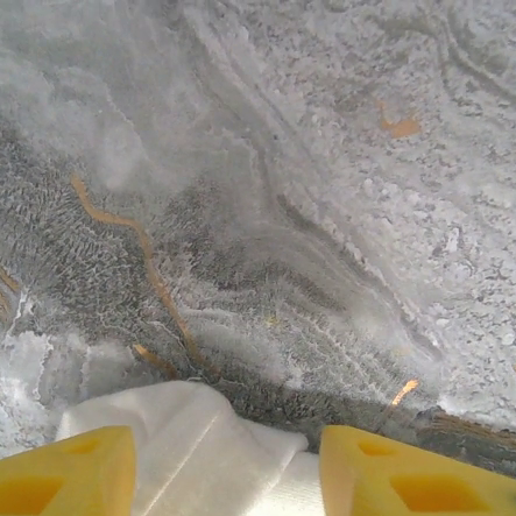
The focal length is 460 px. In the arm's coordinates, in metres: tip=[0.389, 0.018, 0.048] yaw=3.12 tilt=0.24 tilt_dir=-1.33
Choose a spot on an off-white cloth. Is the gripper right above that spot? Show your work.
Off-white cloth: at (228, 486)
Spot straight below the gripper: (233, 384)
Error right in the picture ~ -0.001 m
Error up in the picture ~ -0.025 m
Picture right, in the arm's axes = (cos(yaw), sin(yaw)) = (cos(3.12), sin(3.12)) = (-1.000, 0.022)
Picture up, in the arm's axes = (-sin(yaw), cos(yaw)) = (-0.022, -1.000)
Move = error right * picture right + error up * picture up = -0.001 * (-1.000, 0.022) + (-0.025) * (-0.022, -1.000) = (0.002, 0.025) m
Goal = tip + move = (0.389, 0.018) + (0.002, 0.025) = (0.391, 0.043) m
Length of the move = sqrt(0.002**2 + 0.025**2) = 0.025 m
Lined up (within 0.02 m)? 0.025 >= 0.02, so no
